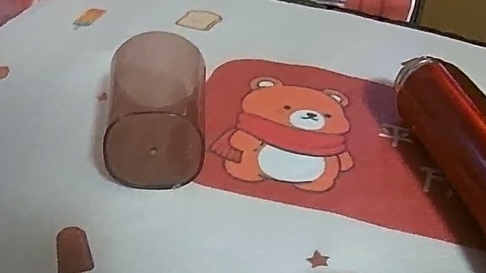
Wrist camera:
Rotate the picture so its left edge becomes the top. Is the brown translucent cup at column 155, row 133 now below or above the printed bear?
above
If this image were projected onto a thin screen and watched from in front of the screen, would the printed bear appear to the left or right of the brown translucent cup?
right
